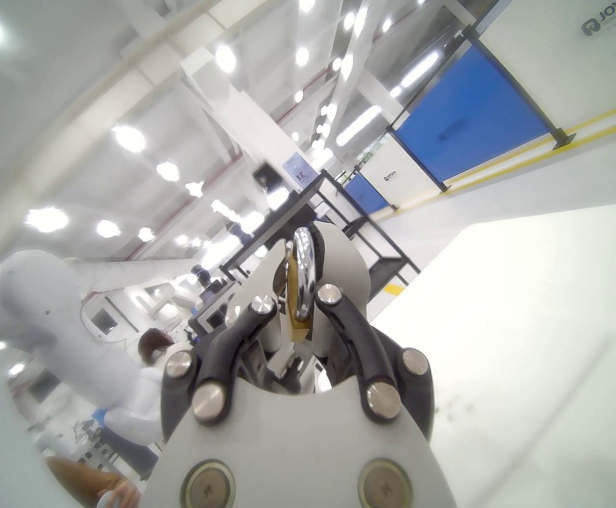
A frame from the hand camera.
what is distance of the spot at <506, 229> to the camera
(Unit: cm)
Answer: 48.2 cm
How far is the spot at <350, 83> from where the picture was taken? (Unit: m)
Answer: 3.996 m
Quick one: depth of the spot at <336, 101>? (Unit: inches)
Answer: 172.2 in
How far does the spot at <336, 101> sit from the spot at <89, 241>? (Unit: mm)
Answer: 4690 mm
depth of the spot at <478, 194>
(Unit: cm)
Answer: 216.9 cm
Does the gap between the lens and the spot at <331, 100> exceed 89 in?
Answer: Yes
